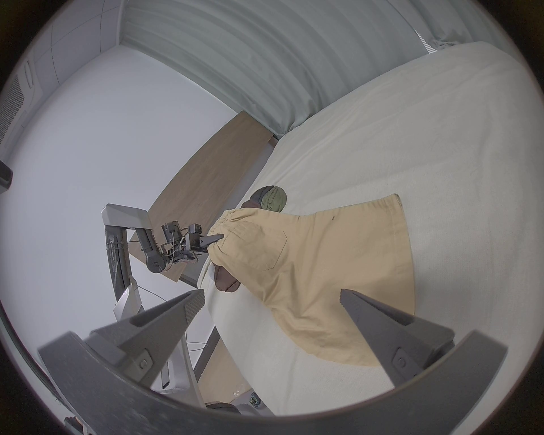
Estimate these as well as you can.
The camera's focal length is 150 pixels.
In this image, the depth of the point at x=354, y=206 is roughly 27.0 cm.
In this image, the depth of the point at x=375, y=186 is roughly 25.7 cm.
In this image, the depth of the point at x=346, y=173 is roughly 35.2 cm.
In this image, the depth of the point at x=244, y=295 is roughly 39.2 cm.
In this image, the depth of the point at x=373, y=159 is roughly 29.5 cm.
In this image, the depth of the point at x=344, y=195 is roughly 31.6 cm.
